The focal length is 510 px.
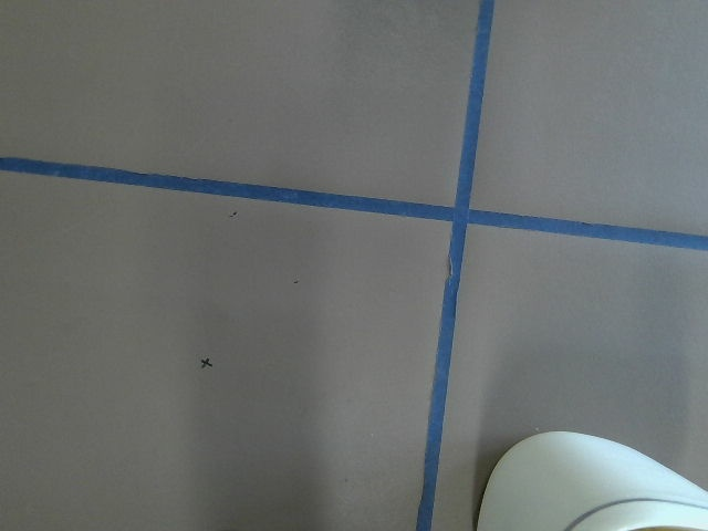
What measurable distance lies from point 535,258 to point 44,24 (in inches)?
15.24

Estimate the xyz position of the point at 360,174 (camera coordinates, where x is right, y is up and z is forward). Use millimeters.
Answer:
(3, 63, 360)

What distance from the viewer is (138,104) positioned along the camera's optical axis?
0.363 metres

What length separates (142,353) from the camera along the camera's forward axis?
0.362 metres

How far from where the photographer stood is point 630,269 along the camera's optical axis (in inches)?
14.09

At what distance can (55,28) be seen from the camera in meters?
0.364

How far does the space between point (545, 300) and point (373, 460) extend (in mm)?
166

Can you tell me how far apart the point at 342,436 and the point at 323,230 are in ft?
0.478

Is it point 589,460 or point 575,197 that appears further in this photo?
point 575,197

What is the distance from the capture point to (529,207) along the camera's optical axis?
0.358 m

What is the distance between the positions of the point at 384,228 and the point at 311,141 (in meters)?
0.080

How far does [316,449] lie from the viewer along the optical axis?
36.1cm

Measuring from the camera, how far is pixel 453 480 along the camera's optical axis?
36.0 cm

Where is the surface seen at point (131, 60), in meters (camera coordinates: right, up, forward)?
(-0.159, 0.145, 0.363)

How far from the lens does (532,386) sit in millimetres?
359

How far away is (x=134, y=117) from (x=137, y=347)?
16.3 cm

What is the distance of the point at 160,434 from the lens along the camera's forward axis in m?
0.362

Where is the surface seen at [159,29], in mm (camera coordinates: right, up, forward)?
(-139, 167, 363)

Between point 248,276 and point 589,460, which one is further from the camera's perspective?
point 248,276

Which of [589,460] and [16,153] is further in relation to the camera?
[16,153]

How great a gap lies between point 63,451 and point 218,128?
255mm
